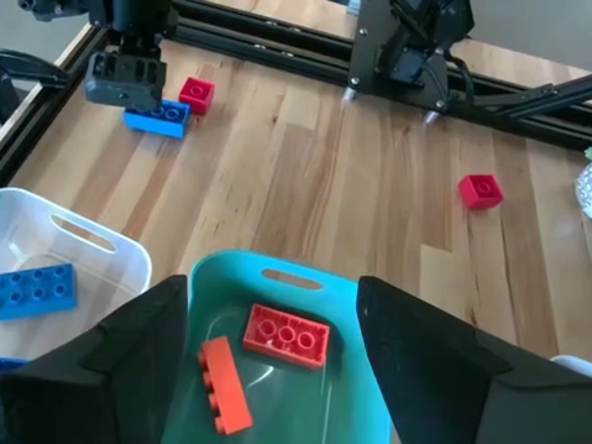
In the wrist camera, up or down from the end effector centerline, how far is the orange block, in m? Return JSON. Count down as positive. Answer: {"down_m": 0.146}
which way to nudge the arm for the orange block, left or right
Return JSON. Answer: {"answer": "left"}
In the approach direction, what's the distance between the fingertips and the orange block, in m? Return JSON. Answer: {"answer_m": 0.131}
